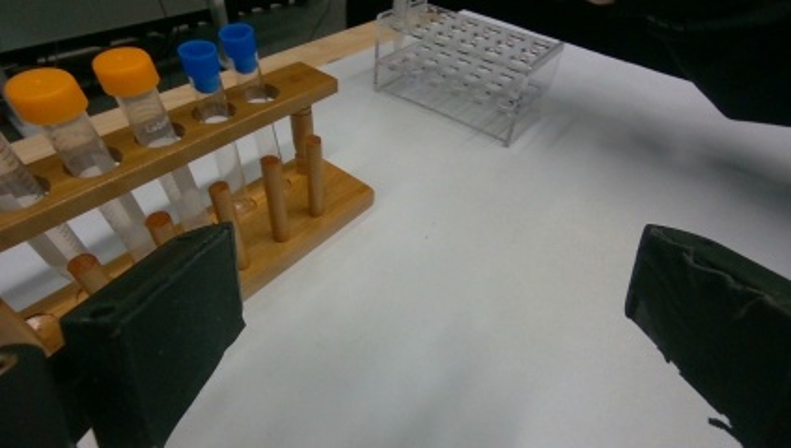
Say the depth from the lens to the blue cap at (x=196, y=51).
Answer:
around 18.6 centimeters
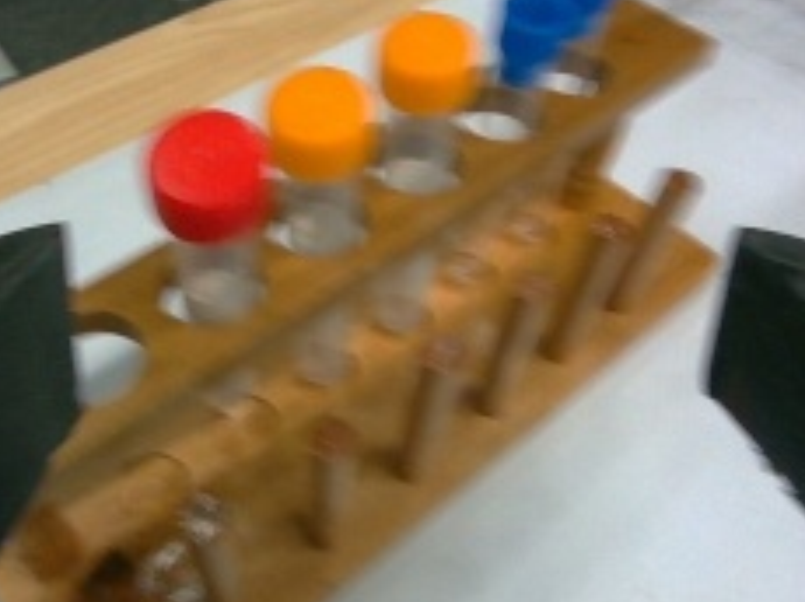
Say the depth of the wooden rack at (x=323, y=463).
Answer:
around 16.0 centimeters
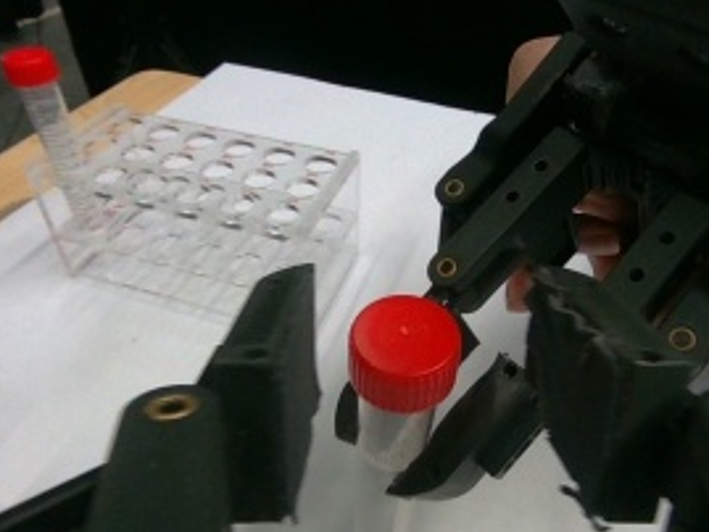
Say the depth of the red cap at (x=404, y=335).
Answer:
around 10.8 centimeters
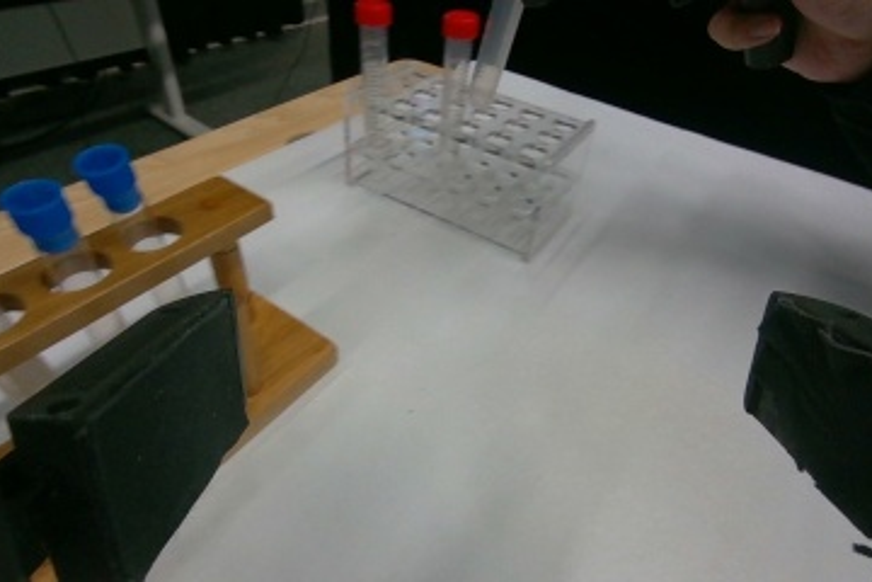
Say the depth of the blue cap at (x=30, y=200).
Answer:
around 16.1 centimeters
